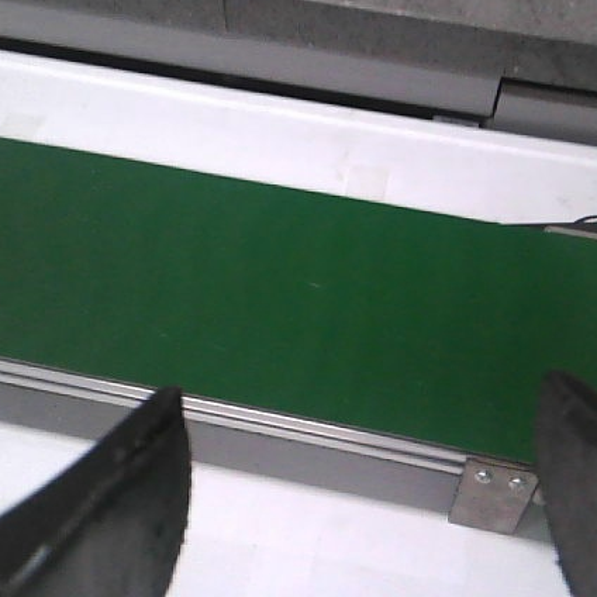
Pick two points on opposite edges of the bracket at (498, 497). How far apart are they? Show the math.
Physical span ~ 3.5 cm
Opposite edges: (459, 485), (527, 507)
Apparent span = sqrt((527 - 459)**2 + (507 - 485)**2) = 71 px
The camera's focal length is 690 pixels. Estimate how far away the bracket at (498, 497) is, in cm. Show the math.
Distance = focal length * physical span / apparent span = 690 * 3.5 / 71 = 34.0 cm
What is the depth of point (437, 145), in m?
0.569
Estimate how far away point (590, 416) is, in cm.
9.5
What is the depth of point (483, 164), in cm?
55.6
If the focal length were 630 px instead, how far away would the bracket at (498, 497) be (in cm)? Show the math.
Distance = focal length * physical span / apparent span = 630 * 3.5 / 71 = 31.1 cm
